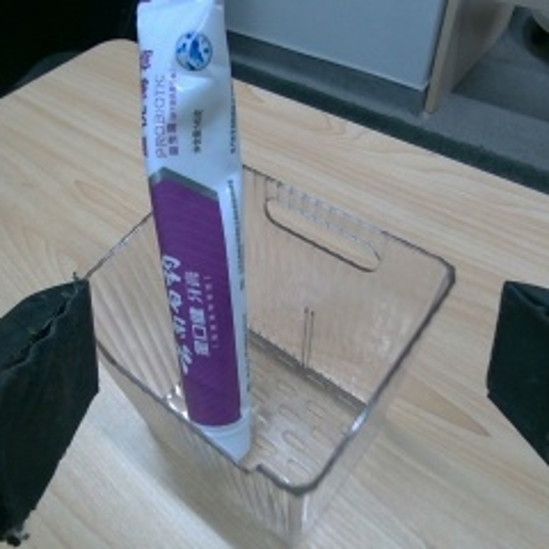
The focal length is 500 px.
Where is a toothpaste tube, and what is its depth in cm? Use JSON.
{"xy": [193, 154], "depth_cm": 18.3}
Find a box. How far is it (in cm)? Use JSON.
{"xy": [346, 287], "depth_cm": 20.4}
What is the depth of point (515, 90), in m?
1.433
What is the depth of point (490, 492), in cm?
22.6
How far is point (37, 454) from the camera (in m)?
0.073
